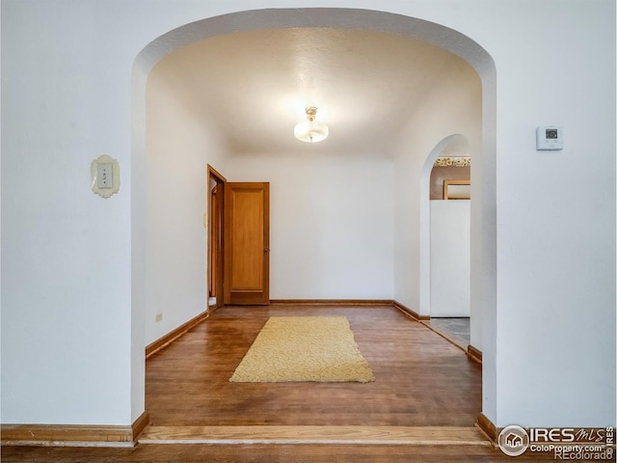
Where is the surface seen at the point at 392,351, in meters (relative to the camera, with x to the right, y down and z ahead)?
(0.82, 1.17, 3.04)

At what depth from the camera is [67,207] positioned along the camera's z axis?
1646mm

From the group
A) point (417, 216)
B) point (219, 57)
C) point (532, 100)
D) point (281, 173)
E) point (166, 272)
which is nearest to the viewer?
point (532, 100)

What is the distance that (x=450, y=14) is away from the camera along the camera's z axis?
162 centimetres

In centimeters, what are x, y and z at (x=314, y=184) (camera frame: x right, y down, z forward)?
(11, -86, 571)

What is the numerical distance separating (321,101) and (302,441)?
318cm

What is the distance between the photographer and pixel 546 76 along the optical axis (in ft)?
5.36

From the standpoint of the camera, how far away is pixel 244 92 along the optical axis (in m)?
3.27

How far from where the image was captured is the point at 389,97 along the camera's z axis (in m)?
3.46

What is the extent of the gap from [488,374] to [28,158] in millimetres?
2727

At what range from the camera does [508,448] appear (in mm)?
1566

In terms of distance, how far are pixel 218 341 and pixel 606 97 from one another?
3594 mm

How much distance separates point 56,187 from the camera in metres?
1.65

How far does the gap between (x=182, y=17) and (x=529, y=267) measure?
7.30ft

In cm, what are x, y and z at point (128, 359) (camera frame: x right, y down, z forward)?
(-94, 67, 163)

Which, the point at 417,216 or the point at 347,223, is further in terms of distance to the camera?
the point at 347,223

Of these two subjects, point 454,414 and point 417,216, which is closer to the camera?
point 454,414

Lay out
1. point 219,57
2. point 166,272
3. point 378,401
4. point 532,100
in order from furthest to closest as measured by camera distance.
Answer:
point 166,272, point 219,57, point 378,401, point 532,100

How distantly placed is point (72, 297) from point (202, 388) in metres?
1.10

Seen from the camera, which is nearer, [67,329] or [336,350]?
[67,329]

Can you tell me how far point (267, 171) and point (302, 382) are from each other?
161 inches

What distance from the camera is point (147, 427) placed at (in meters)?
1.74

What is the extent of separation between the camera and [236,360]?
2809 mm
